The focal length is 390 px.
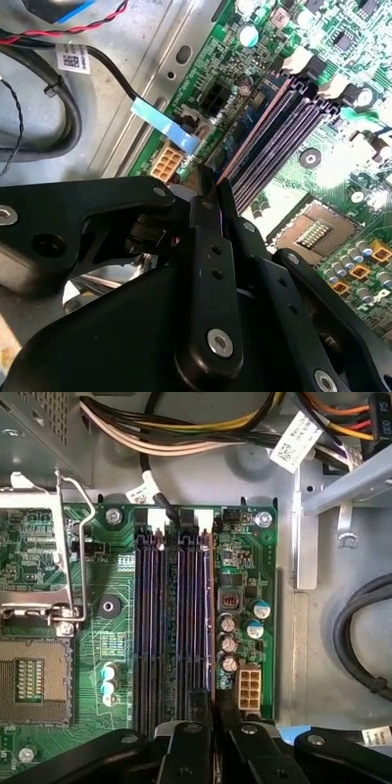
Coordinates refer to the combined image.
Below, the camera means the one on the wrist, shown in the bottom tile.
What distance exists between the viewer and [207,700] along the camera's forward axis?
148 millimetres

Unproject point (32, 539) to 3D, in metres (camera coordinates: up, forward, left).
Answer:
(0.024, 0.185, 0.079)

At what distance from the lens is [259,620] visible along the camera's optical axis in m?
0.185

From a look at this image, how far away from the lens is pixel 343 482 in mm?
142

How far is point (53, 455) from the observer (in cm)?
14.2

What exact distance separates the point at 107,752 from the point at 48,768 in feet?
0.048

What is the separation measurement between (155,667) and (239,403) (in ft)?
0.455

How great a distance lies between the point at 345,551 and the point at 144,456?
4.46 inches

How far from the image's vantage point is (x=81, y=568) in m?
0.175

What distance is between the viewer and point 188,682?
0.598ft

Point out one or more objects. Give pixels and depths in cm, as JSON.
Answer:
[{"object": "ram", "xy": [211, 626], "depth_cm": 18.0}, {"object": "open processor socket", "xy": [30, 676], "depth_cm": 18.6}]

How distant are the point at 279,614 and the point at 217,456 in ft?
0.284

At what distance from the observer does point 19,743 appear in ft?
0.613

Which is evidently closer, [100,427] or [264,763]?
[264,763]

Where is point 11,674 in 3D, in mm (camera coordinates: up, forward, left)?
(-42, 184, 89)

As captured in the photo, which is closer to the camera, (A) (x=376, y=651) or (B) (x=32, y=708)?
(B) (x=32, y=708)

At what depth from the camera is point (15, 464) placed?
0.494 ft

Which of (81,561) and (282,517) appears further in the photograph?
(282,517)
